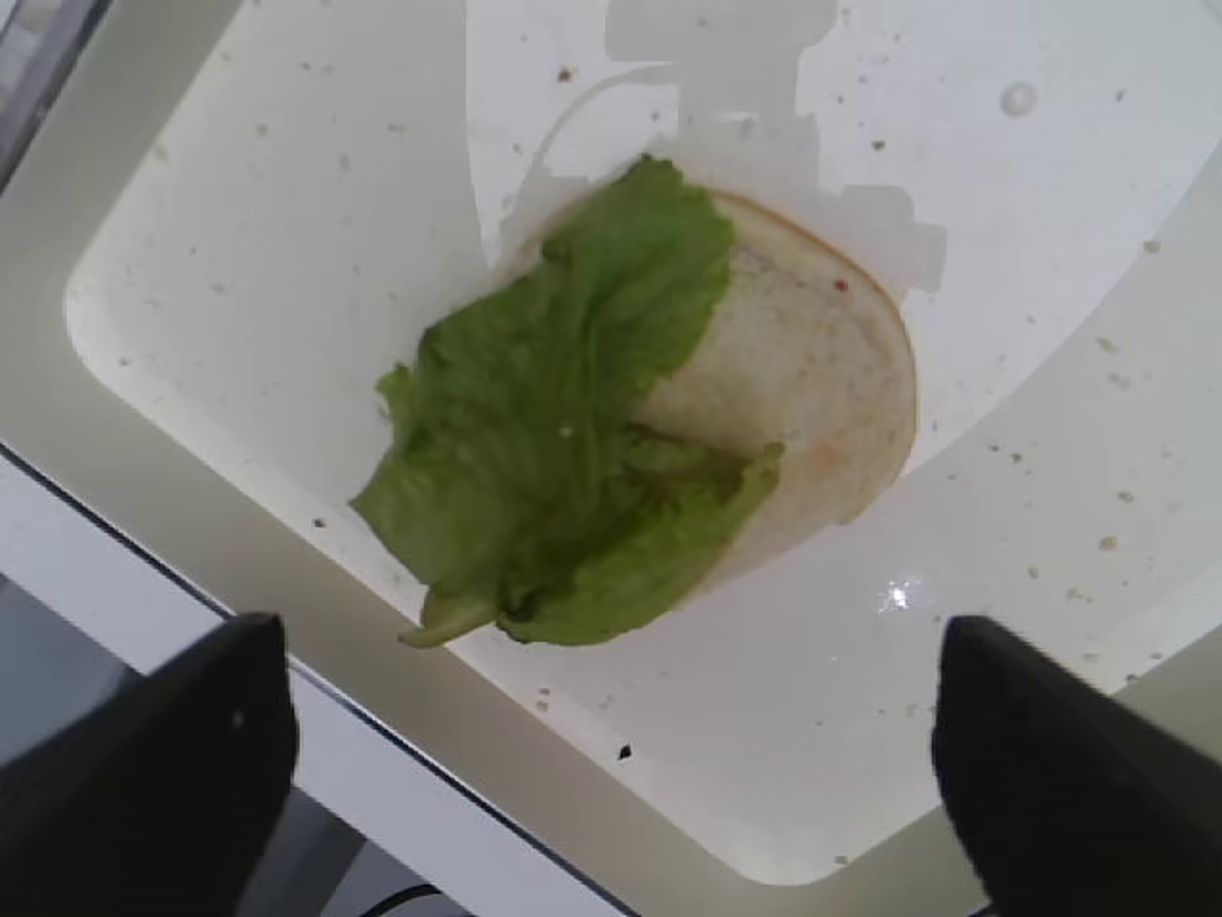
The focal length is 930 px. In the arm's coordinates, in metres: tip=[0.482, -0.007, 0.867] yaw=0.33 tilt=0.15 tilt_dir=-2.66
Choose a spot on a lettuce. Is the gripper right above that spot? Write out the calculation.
Lettuce: pixel (556, 461)
Going straight down, the gripper lands at: (661, 483)
Offset right in the image ~ -0.019 m
Offset up in the image ~ 0.006 m
Image right, in the arm's axes = (cos(yaw), sin(yaw)) = (cos(0.33), sin(0.33)) = (0.946, 0.324)
Image up, in the arm's axes = (-sin(yaw), cos(yaw)) = (-0.324, 0.946)
Move = offset right * image right + offset up * image up = -0.019 * (0.946, 0.324) + 0.006 * (-0.324, 0.946) = (-0.020, 0.000) m
Goal = tip + move = (0.482, -0.007) + (-0.020, 0.000) = (0.462, -0.007) m
Distance to move = sqrt((-0.020)**2 + 0.000**2) = 0.02000 m
Lined up (within 0.02 m)? 0.02000 >= 0.02, so no
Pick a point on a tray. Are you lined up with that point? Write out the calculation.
Tray: pixel (230, 545)
Going straight down, the gripper lands at: (661, 483)
Offset right in the image ~ -0.098 m
Offset up in the image ~ -0.031 m
Image right, in the arm's axes = (cos(yaw), sin(yaw)) = (cos(0.33), sin(0.33)) = (0.946, 0.324)
Image up, in the arm's axes = (-sin(yaw), cos(yaw)) = (-0.324, 0.946)
Move = offset right * image right + offset up * image up = -0.098 * (0.946, 0.324) + (-0.031) * (-0.324, 0.946) = (-0.083, -0.061) m
Goal = tip + move = (0.482, -0.007) + (-0.083, -0.061) = (0.399, -0.068) m
Distance to move = sqrt((-0.083)**2 + (-0.061)**2) = 0.103 m
Lined up (within 0.02 m)? 0.103 >= 0.02, so no
